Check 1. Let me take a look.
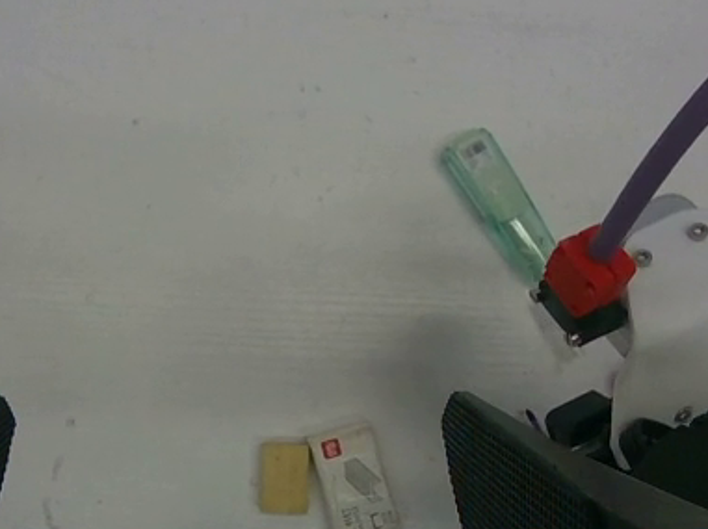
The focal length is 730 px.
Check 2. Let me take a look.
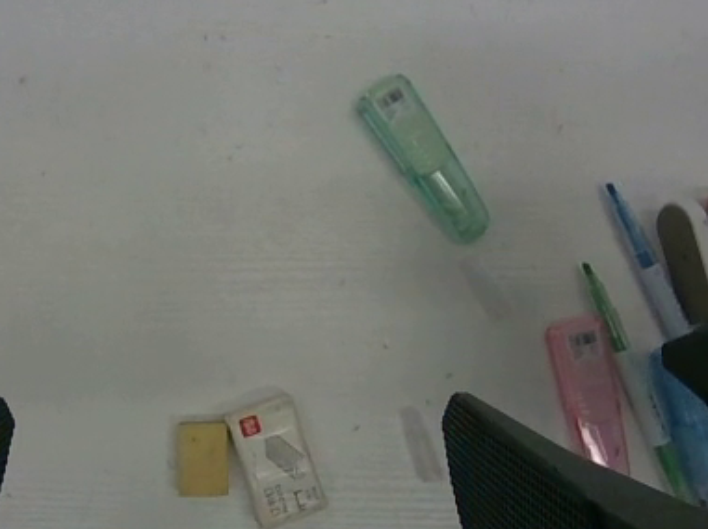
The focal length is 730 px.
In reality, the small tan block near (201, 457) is 0.9 inches wide.
